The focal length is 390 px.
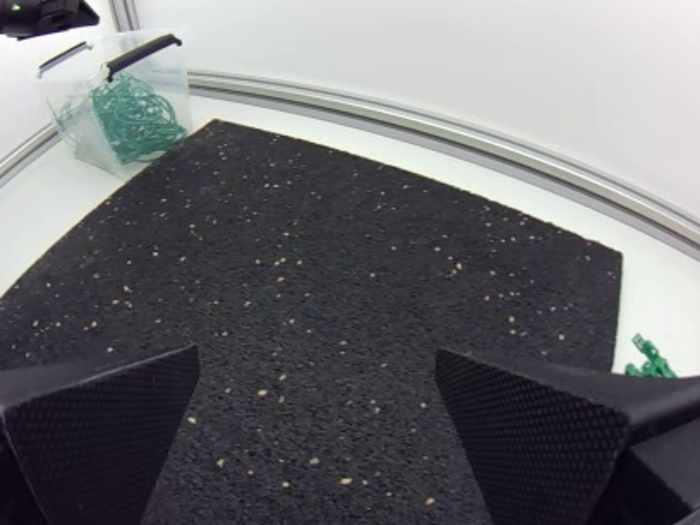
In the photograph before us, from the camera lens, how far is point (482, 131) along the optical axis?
482 mm

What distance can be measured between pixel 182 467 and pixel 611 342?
14.68 inches

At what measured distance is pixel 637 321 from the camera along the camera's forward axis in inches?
12.56

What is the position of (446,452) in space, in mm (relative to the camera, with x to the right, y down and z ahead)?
(70, 134, 247)

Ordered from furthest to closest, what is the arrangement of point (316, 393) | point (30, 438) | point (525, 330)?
point (525, 330) > point (316, 393) > point (30, 438)

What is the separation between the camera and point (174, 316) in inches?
12.75

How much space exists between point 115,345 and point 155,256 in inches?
4.32

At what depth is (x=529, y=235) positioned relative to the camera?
38.3cm

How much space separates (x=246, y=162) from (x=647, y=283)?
515 mm

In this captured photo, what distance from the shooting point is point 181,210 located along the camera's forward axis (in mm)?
421

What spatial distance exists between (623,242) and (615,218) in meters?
0.044

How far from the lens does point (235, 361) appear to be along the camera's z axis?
0.974ft

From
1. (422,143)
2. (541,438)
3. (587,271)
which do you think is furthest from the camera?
(422,143)

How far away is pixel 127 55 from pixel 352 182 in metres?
0.320

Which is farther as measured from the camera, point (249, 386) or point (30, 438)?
point (249, 386)

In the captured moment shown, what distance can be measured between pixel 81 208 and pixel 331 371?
1.402ft

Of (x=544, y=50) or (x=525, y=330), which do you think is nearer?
(x=525, y=330)

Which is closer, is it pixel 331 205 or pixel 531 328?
pixel 531 328

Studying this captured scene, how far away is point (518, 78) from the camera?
423 mm

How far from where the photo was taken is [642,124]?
0.361 metres

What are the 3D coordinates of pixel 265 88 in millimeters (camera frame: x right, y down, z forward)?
(-137, -288, 589)

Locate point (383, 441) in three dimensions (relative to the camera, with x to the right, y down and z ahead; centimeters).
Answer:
(2.5, 12.6, 25.4)

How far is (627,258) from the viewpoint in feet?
1.236
